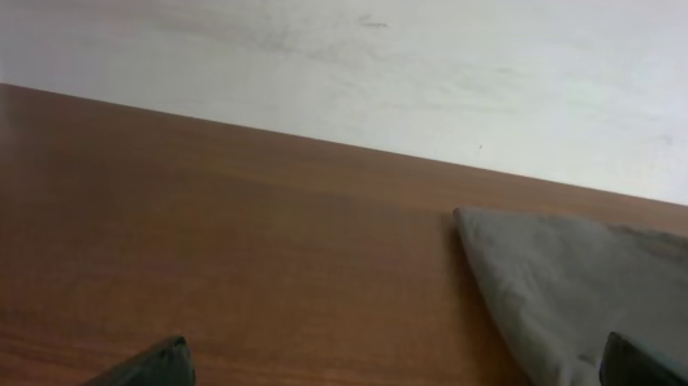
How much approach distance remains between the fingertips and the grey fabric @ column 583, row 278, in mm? Roughly 260mm ahead of the tips.
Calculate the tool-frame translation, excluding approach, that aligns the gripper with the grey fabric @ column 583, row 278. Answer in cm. In the gripper's own frame, pointing the fingers straight at the grey fabric @ column 583, row 278 calls for a shift of 17.4cm to the right and 16.5cm down.
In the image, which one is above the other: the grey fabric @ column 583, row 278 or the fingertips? In the image, the grey fabric @ column 583, row 278 is above the fingertips.
